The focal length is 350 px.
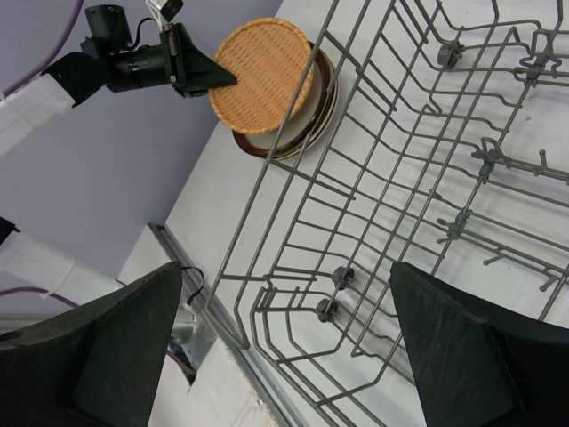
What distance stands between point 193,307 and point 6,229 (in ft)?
1.118

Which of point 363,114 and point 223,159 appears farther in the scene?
point 223,159

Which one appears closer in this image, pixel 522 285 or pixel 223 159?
pixel 522 285

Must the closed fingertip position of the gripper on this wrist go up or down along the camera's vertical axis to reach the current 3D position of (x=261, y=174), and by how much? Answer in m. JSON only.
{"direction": "up", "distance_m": 0.061}

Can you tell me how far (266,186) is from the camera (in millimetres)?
650

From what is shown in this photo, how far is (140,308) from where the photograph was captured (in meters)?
0.108

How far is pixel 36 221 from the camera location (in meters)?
0.731

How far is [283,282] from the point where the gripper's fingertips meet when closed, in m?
0.435

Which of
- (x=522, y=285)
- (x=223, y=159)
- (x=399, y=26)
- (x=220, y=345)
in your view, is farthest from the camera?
(x=223, y=159)

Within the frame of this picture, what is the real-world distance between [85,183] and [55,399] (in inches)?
31.19

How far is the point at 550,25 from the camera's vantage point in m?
0.398

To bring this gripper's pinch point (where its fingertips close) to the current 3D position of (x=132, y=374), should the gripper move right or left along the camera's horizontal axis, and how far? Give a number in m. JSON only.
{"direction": "left", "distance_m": 0.044}

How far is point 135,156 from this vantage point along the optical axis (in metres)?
0.782

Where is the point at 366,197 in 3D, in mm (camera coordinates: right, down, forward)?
(111, -27, 498)

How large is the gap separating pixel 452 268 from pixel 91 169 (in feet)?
2.354

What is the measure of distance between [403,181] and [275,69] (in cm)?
26.3

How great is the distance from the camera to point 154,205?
0.871m

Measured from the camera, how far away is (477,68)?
0.435 meters

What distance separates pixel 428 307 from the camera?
108 mm

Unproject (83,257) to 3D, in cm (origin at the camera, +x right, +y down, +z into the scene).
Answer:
(-49.5, 10.0, 83.3)

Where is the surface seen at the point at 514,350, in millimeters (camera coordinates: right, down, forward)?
(44, 26, 68)

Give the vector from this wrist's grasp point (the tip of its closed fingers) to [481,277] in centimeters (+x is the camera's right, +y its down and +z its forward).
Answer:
(21.5, 4.4, 23.5)

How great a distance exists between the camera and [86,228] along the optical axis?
2.627 feet

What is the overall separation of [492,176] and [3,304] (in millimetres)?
970

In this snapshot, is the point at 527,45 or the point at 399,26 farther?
the point at 399,26

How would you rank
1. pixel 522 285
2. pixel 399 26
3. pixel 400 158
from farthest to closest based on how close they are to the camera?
pixel 399 26, pixel 400 158, pixel 522 285

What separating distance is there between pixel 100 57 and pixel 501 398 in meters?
0.590
